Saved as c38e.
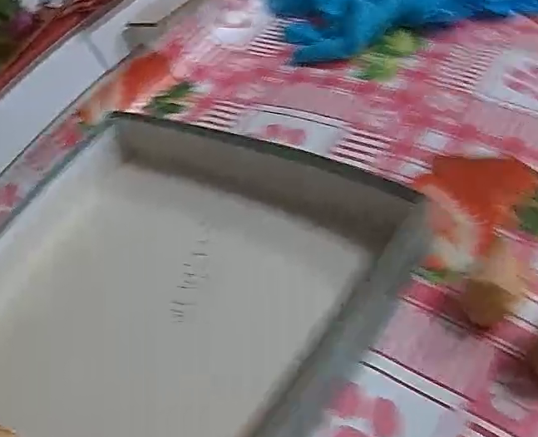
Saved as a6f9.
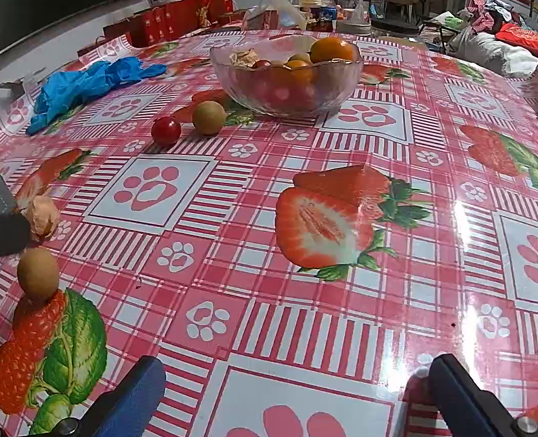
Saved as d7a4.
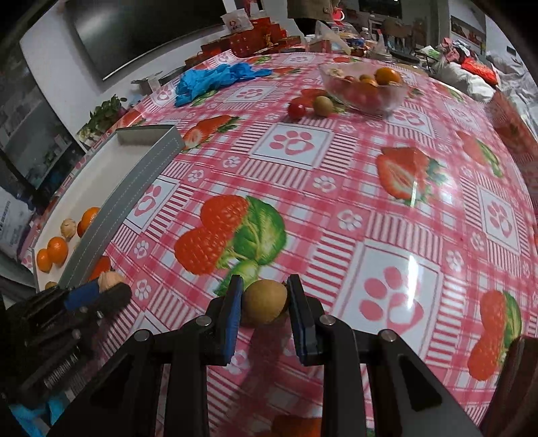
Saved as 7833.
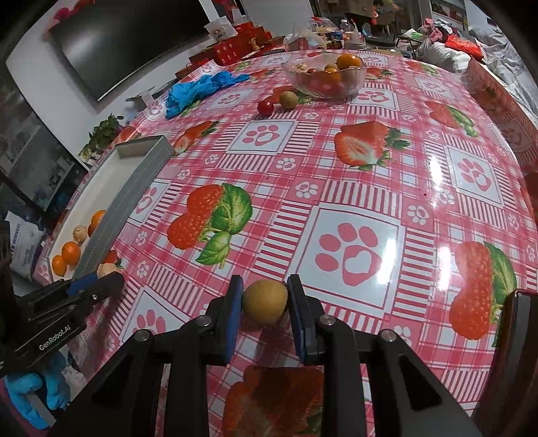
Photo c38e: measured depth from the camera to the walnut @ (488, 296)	17.7 cm.
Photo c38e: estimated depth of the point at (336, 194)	23.0 cm.
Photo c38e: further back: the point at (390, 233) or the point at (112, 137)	The point at (112, 137).
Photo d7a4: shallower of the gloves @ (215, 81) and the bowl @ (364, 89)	The bowl.
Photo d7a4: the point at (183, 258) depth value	15.6 cm.
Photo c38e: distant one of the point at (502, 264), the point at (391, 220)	The point at (391, 220).
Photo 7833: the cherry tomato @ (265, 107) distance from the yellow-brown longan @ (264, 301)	24.6 cm.
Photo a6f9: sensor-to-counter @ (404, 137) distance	21.7 cm.
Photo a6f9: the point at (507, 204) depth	16.2 cm.
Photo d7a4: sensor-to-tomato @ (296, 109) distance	21.2 cm.
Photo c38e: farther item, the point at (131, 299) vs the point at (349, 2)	The point at (349, 2).
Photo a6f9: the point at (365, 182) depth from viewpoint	17.8 cm.
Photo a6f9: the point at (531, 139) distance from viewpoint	23.0 cm.
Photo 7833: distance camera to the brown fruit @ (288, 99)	23.3 cm.
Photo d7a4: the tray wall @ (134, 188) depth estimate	19.9 cm.
